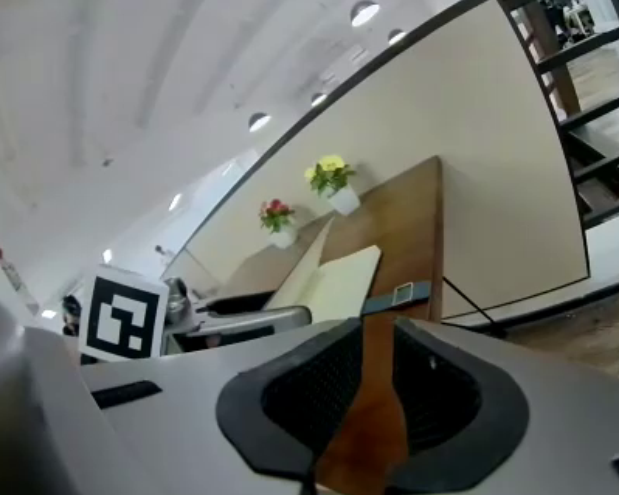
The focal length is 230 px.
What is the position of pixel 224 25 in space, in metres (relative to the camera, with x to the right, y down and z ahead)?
(-1.575, -3.244, 2.703)

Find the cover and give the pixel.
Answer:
(304,266)

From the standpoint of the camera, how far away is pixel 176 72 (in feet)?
10.141

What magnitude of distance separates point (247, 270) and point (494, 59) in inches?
39.73

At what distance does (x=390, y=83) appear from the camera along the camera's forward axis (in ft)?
1.363

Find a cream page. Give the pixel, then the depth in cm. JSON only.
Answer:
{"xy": [340, 278], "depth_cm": 35.0}

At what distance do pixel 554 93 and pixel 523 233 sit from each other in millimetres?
1850

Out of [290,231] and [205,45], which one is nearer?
[290,231]

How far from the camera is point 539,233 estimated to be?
0.443 m

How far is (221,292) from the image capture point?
99.7 centimetres

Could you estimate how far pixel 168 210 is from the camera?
15.552ft

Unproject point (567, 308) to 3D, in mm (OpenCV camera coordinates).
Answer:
(844, 265, 499)

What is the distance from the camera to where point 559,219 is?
38.8cm

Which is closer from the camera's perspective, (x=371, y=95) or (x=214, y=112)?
(x=371, y=95)

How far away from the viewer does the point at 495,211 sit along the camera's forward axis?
0.476m

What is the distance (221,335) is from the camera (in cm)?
19.5

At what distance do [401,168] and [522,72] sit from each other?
1.197 ft

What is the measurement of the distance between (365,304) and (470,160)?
0.435 m

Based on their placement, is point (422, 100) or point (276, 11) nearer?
point (422, 100)
